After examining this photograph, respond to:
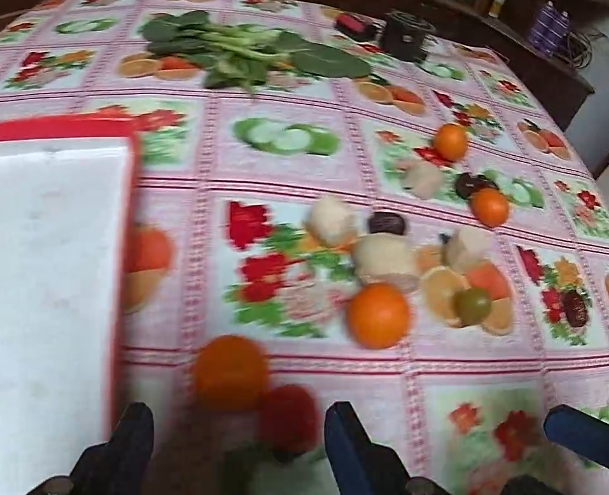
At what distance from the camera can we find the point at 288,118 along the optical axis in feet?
1.052

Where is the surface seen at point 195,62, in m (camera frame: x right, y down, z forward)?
(-0.101, -0.192, 0.354)

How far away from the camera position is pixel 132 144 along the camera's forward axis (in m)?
0.224

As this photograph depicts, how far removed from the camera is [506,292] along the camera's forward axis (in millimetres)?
268

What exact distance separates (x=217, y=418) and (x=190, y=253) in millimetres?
95

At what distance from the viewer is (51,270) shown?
18.4cm

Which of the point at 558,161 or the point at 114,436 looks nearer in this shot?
the point at 114,436

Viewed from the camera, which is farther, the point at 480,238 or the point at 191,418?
the point at 480,238

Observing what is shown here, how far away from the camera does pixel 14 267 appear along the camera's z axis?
178 millimetres

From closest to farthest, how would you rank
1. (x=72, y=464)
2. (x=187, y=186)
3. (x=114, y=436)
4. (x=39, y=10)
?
1. (x=114, y=436)
2. (x=72, y=464)
3. (x=187, y=186)
4. (x=39, y=10)

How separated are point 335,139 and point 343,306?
15.6 centimetres

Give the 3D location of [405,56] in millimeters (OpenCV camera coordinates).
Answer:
(148, -269, 490)

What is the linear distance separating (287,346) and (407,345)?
72 mm

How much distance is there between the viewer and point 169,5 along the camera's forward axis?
45.1cm

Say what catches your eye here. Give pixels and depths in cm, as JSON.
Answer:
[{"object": "fruit-print tablecloth", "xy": [370, 399], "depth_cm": 19.0}]

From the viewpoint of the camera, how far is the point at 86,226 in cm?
20.8

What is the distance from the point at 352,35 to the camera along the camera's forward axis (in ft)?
1.624

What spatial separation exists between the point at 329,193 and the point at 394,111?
0.549 ft
